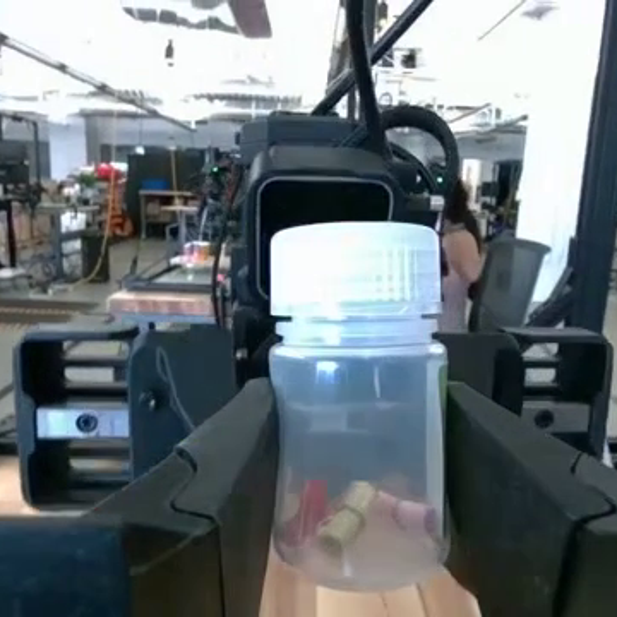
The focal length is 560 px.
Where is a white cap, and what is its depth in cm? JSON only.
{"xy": [353, 268], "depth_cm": 9.4}
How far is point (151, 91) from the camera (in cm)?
525.8
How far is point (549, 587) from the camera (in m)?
0.066
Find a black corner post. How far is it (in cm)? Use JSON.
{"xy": [605, 204], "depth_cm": 62.0}
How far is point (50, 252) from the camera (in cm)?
543.2
